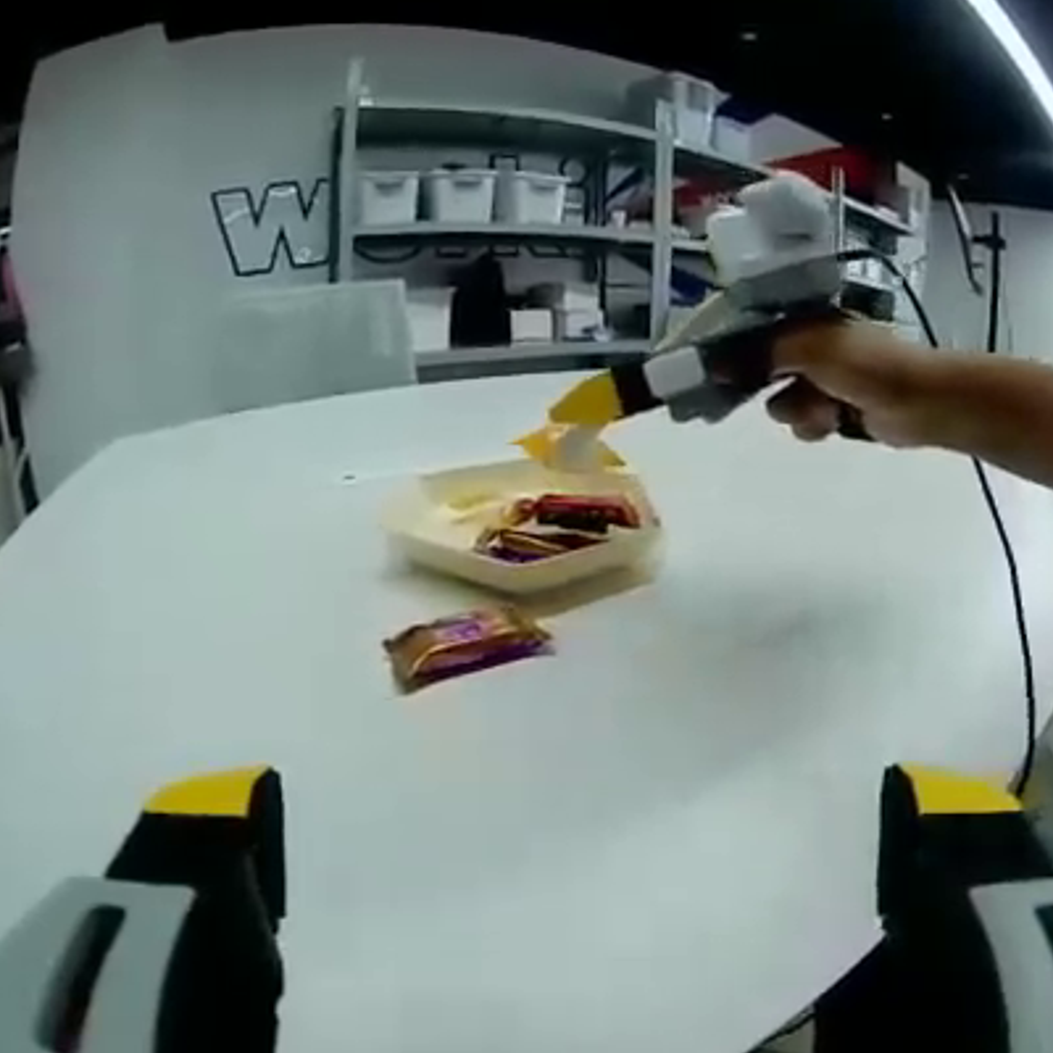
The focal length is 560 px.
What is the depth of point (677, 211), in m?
2.780
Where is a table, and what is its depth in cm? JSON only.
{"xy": [514, 767], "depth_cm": 23.1}
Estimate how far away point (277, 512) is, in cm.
49.5
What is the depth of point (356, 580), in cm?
38.1
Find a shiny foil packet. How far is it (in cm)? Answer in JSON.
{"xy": [462, 646], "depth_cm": 28.6}
